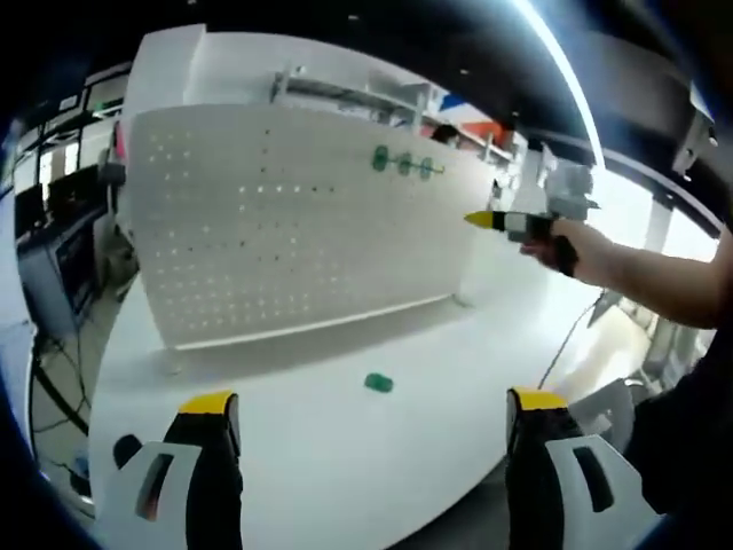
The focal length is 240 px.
By what amount is point column 446, row 287 deeper than point column 190, row 385 (centimetres)?
Approximately 36.5cm.
Is point column 237, row 269 nearer the camera than point column 552, row 186 is? (Y/N)
N.
is point column 423, row 363 closer than 100cm to the camera
(Y/N)
Y.
What's the distance to point column 408, row 316 from the camera position (centimetres)?
Approximately 53.9cm.
Distance of point column 229, row 107 from the lens (centimetres)?
Approximately 20.3cm.
